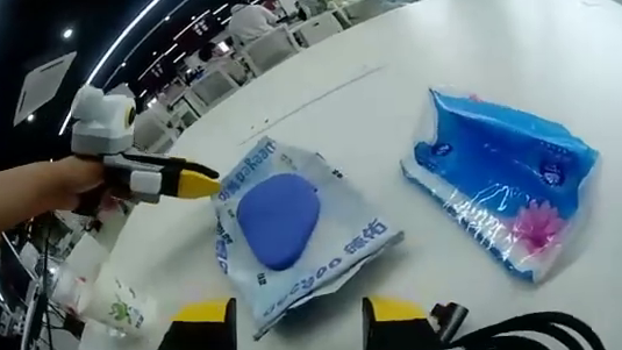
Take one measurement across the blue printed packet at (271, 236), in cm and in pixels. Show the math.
Physical span ≈ 12.4 cm
Edge pixels: (225, 273), (344, 179)
Span in pixels = √((344 − 225)² + (273 − 179)²) = 152 px
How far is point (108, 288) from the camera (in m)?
0.181
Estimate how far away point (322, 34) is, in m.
2.476
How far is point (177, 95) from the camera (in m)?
3.075
